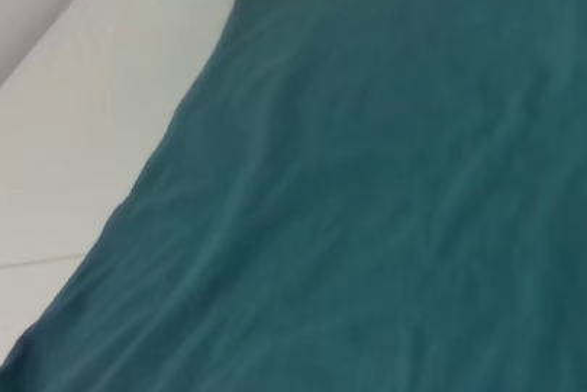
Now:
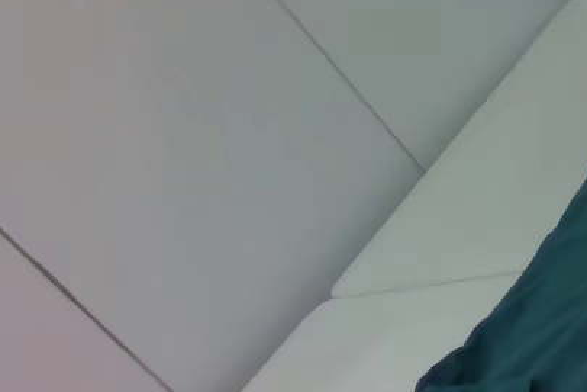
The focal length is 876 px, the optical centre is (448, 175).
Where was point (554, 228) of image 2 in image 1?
[126, 197]
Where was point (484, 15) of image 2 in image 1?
out of view
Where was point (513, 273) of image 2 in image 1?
[75, 256]
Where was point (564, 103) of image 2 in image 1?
[143, 35]
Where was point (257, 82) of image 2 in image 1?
out of view
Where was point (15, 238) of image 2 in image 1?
out of view
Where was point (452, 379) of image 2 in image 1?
out of view
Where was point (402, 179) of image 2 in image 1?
out of view
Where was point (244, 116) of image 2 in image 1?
out of view
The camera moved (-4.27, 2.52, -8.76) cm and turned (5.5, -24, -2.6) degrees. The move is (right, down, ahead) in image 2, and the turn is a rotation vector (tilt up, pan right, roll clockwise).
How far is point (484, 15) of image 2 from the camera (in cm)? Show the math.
Match in image 1: out of view, so can't triangulate
Depth ≈ 115.7 cm
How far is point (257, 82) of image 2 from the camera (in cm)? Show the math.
Match in image 1: out of view, so can't triangulate
Depth ≈ 97.0 cm
